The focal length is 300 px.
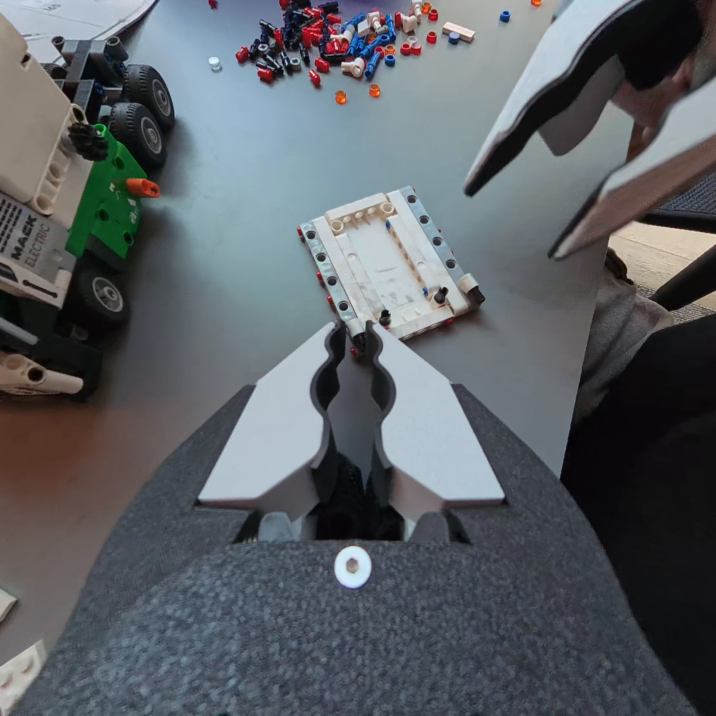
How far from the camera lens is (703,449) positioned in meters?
0.201

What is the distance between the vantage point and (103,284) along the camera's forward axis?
0.149 metres

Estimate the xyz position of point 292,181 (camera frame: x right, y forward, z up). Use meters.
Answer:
(-0.042, 0.191, 0.112)

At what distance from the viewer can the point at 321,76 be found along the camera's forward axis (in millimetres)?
219

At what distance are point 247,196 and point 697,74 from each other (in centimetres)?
22.1

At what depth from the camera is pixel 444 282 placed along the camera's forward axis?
162mm

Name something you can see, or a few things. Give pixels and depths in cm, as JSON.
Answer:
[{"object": "grey table", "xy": [251, 154], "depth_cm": 19.7}]

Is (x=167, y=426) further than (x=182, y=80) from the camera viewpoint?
No

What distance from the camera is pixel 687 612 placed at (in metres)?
0.177

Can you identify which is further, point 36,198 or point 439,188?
point 439,188

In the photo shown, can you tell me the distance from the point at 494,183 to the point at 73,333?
24.7 cm

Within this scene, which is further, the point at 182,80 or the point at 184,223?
the point at 182,80

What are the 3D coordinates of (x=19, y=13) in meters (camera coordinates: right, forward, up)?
(-0.247, 0.220, 0.252)

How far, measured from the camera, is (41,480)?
0.139 metres

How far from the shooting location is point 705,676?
0.534 feet

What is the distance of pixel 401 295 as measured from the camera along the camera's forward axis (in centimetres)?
16.3

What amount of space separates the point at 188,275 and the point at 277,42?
0.642 feet

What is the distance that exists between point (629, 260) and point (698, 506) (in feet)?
3.830
